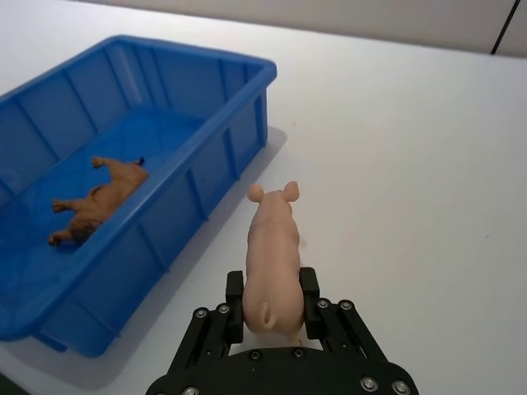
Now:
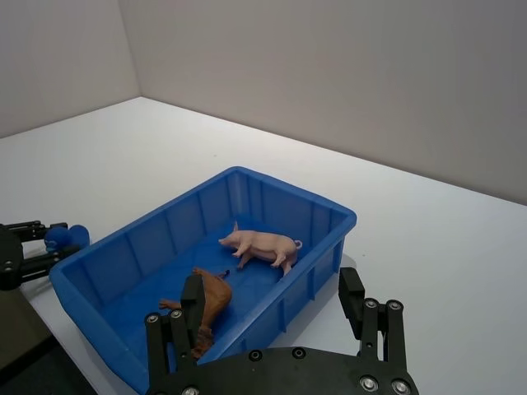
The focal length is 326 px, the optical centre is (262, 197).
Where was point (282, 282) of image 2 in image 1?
[183, 146]
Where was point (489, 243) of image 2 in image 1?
[427, 92]
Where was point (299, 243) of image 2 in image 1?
hidden
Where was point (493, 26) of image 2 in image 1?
out of view
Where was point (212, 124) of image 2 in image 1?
[96, 14]
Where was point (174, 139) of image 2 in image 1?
[46, 35]
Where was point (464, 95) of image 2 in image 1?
out of view
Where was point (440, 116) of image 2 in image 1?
out of view
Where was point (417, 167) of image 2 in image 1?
[344, 27]
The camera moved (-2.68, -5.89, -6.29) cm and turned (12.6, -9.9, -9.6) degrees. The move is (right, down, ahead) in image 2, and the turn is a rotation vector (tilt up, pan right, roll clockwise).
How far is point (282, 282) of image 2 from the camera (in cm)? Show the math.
In image 1: (183, 146)
Lens distortion: small
With the camera's turn undone = (183, 146) rotated by (-12.6, 9.9, 9.6) degrees = (245, 211)
Disparity in y = 211 - 282 = -71 px
Pixels from centre = 211 - 197 = 14 px
Depth = (focal length × move down - pixels from centre × move ahead) / disparity = (326 × (-5.89) - 14 × (-6.29)) / (-71) = (-1920.14 - (-88.06)) / (-71) = -1832.08 / (-71) = 25.8 cm
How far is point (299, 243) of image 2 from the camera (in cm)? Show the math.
In image 1: hidden, so can't triangulate
Depth ≈ 38.3 cm
